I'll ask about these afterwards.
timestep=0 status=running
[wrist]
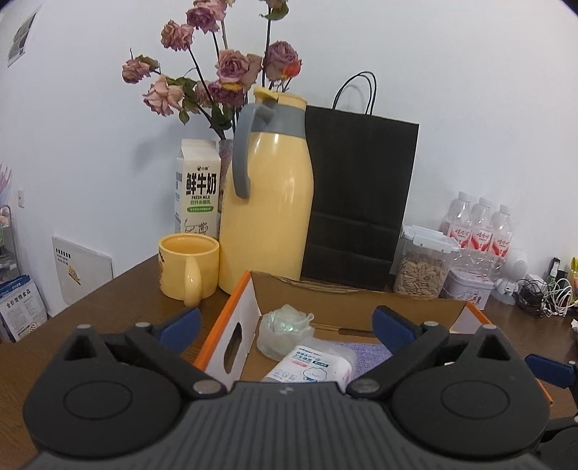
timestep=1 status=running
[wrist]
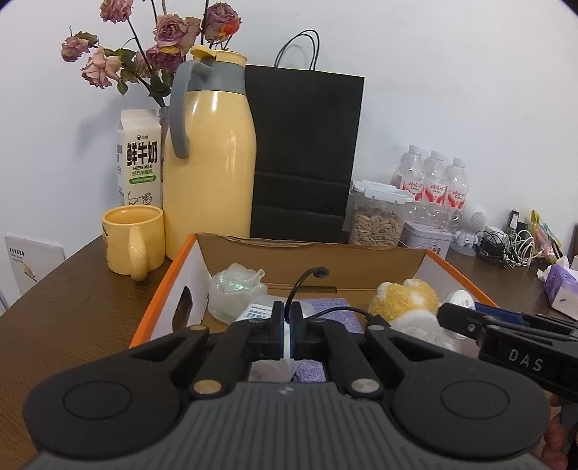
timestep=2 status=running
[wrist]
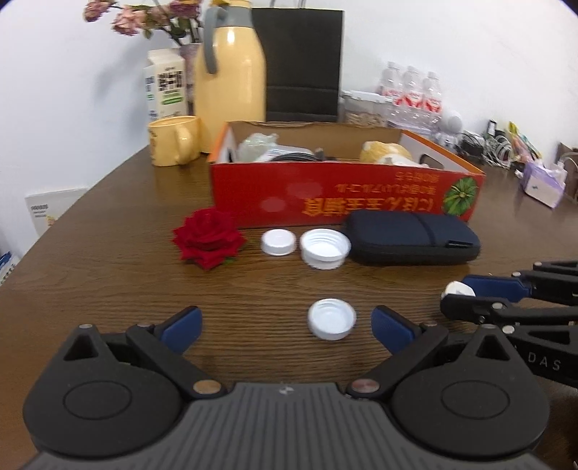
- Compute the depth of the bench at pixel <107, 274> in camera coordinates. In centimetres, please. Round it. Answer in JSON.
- {"value_cm": 21}
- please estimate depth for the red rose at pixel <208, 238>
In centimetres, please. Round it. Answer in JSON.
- {"value_cm": 21}
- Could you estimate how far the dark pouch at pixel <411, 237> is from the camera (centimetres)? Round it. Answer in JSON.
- {"value_cm": 22}
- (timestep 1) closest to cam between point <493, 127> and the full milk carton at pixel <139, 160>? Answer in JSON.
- {"value": "full milk carton at pixel <139, 160>"}
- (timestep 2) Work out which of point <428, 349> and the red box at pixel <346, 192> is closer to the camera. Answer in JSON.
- {"value": "point <428, 349>"}
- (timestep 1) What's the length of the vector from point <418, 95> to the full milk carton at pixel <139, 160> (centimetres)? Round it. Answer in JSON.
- {"value_cm": 60}
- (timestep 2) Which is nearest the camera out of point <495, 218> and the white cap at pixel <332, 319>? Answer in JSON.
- {"value": "white cap at pixel <332, 319>"}
